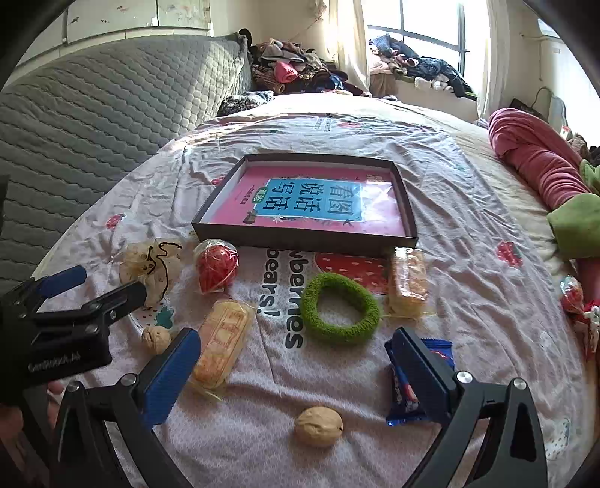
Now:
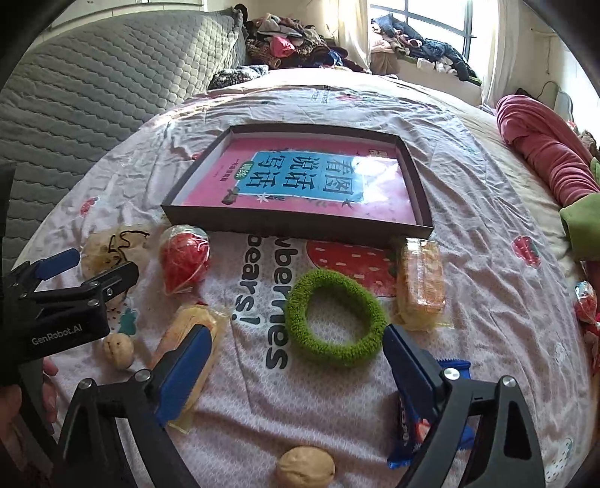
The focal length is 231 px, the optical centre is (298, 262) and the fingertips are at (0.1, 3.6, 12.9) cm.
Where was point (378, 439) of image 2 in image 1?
[377, 402]
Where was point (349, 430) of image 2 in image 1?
[353, 395]
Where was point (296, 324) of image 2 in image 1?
[309, 312]
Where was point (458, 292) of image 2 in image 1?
[441, 289]
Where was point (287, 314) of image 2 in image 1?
[302, 307]
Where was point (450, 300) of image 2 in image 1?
[434, 296]
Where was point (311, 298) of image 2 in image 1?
[320, 294]
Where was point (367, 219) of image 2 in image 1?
[363, 234]
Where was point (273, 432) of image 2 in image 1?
[293, 395]
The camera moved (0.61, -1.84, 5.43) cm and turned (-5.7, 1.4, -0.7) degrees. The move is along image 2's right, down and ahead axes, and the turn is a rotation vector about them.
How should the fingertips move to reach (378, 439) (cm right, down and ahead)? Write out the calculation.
Same point in image 1: (377, 402)
Lens distortion: too large to triangulate
Estimated depth: about 11.4 cm
Right of the camera: about 5.4 cm
Down from the camera: about 11.8 cm
Offset = (right, down, depth) - fingertips = (5.4, 11.8, 11.4) - (0.1, 3.6, 12.9) = (5.3, 8.2, -1.5) cm
Would closing now pinch that exact spot? no
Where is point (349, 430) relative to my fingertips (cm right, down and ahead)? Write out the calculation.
Same point in image 1: (353, 395)
Lens distortion: too large to triangulate
Estimated depth: about 12.0 cm
Right of the camera: about 3.4 cm
Down from the camera: about 11.0 cm
Offset = (right, down, depth) - fingertips = (3.4, 11.0, 12.0) - (0.1, 3.6, 12.9) = (3.3, 7.4, -0.9) cm
Would closing now pinch that exact spot? no
